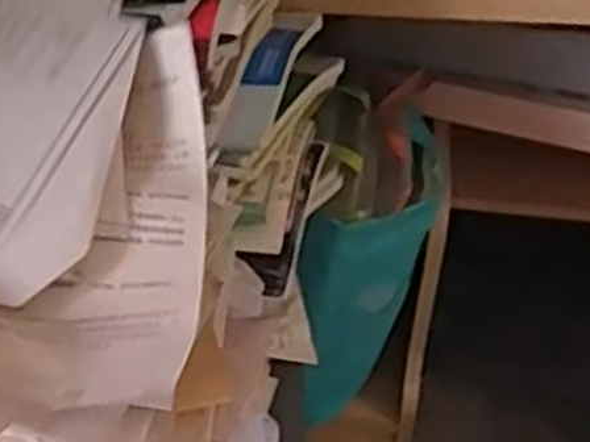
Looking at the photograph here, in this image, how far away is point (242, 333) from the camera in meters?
0.642

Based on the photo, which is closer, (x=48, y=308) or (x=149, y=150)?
(x=48, y=308)

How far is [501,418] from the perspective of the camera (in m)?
1.241

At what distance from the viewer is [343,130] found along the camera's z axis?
0.998 metres

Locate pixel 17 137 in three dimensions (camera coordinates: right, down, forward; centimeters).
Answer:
(-13.4, -4.1, 45.9)

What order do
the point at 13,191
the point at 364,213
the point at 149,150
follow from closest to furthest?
1. the point at 13,191
2. the point at 149,150
3. the point at 364,213

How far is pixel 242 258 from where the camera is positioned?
2.262ft

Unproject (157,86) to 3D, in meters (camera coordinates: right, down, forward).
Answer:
(-0.071, -0.070, 0.504)

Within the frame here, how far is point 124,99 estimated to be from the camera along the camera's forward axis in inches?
18.96

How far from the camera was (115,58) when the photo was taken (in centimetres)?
49.2

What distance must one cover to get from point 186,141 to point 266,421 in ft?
0.667

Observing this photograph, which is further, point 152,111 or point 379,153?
point 379,153

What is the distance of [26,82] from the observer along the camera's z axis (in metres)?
0.480

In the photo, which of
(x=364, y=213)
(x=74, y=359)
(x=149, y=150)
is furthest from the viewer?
(x=364, y=213)

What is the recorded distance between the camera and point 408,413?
1.113 metres

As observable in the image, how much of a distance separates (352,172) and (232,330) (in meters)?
0.315

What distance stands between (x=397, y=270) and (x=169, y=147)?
1.731ft

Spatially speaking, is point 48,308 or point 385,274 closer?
point 48,308

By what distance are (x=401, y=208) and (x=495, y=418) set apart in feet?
1.392

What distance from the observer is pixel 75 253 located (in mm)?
430

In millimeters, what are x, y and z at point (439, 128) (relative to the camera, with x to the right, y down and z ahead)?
(152, -100, 1095)

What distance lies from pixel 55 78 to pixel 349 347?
61.0 centimetres

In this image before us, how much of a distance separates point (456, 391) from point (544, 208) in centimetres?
26.0
